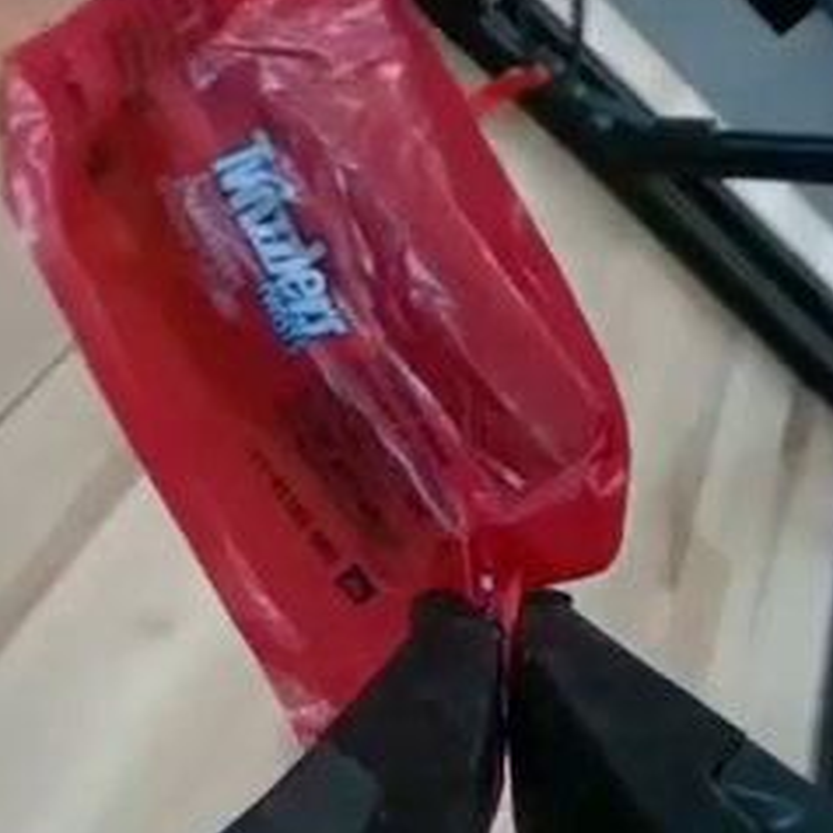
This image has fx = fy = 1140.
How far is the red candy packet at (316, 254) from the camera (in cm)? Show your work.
True size ≈ 4.9 cm
Edge pixels: (97, 373), (494, 159)
Size in the image = sqrt((494 - 97)^2 + (373 - 159)^2) = 451 px
Distance from the camera = focal length * true size / size in the image = 1140 * 4.9 / 451 = 12.4 cm
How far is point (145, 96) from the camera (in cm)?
12.7
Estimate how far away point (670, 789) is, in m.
0.068
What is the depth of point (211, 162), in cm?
12.5
